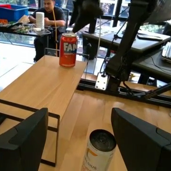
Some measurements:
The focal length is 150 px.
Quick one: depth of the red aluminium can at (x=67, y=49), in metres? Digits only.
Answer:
0.569
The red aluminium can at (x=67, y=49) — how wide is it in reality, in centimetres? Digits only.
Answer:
6.4
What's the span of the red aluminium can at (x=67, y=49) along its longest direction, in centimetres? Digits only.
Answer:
12.8
